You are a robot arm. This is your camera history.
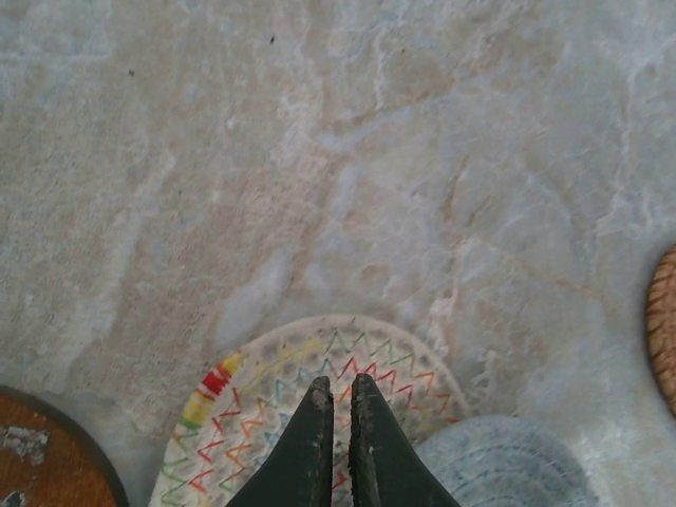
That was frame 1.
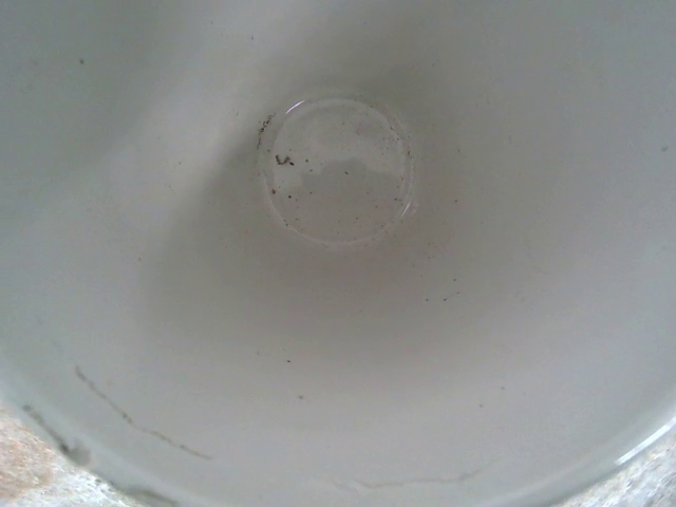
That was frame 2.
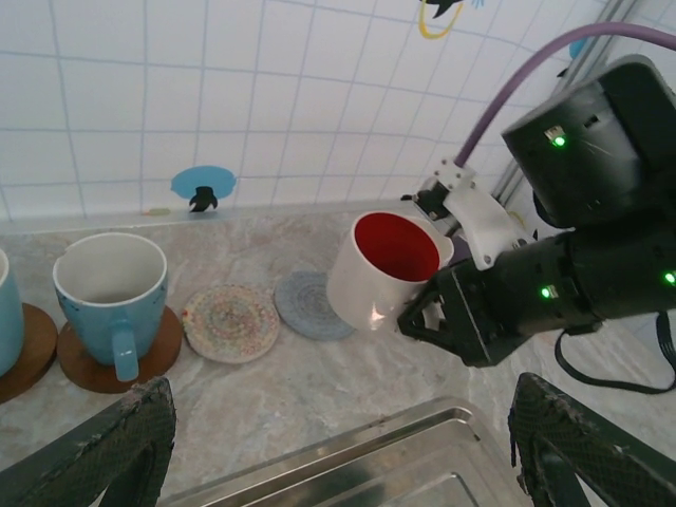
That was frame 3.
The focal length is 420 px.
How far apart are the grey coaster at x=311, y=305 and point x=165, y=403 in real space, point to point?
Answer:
16.2 in
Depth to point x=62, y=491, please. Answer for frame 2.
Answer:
6.7 in
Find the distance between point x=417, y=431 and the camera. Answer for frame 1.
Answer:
5.3 in
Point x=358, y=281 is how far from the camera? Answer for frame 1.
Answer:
5.8 in
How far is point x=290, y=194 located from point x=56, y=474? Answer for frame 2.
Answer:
6.2 in
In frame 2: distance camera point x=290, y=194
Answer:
4.9 in
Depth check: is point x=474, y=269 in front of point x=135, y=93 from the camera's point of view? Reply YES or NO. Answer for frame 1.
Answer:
NO
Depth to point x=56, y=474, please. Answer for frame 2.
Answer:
6.7 in
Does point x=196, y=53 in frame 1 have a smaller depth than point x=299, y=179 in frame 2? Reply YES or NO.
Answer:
NO
